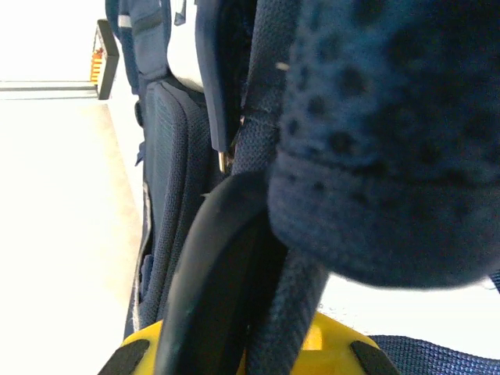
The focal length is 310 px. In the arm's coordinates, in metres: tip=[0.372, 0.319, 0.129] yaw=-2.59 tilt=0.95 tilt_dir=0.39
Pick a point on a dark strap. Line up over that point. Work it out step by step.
Dark strap: pixel (262, 117)
Where the gripper would land: (433, 223)
Error right in the picture ≈ 0.002 m
Error up in the picture ≈ 0.056 m
Picture right, in the arm's axes = (cos(yaw), sin(yaw)) = (cos(-2.59), sin(-2.59)) = (-0.852, -0.524)
Picture up, in the arm's axes = (-sin(yaw), cos(yaw)) = (0.524, -0.852)
Move = error right × picture right + error up × picture up = 0.002 × (-0.852, -0.524) + 0.056 × (0.524, -0.852) = (0.028, -0.049) m
New position = tip + move = (0.372, 0.319) + (0.028, -0.049) = (0.400, 0.270) m
Length of the move = √(0.028² + (-0.049)²) = 0.056 m
Lined up before moving (within 0.02 m)? 0.056 ≥ 0.02, so no
